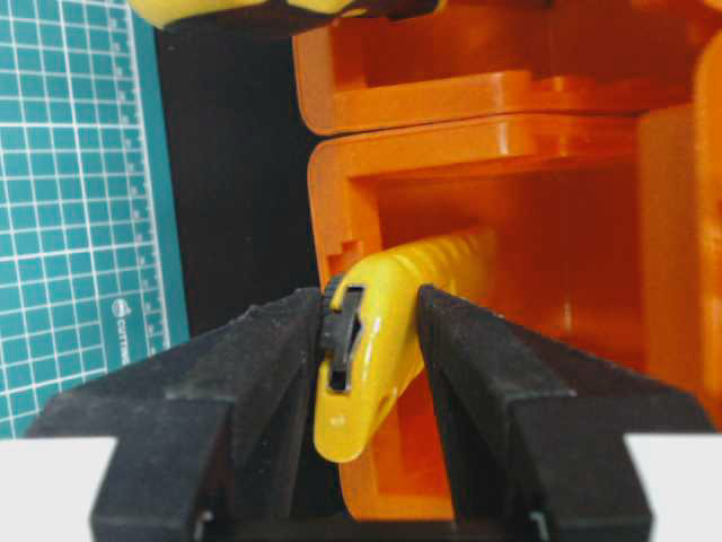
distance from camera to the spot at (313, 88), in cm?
Approximately 18.8 centimetres.

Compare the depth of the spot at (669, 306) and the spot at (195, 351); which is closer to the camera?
The spot at (195, 351).

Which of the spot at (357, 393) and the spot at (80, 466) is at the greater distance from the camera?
The spot at (357, 393).

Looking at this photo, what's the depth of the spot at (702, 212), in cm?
Approximately 12.6 centimetres.

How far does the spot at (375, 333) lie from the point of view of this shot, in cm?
Approximately 13.9 centimetres.

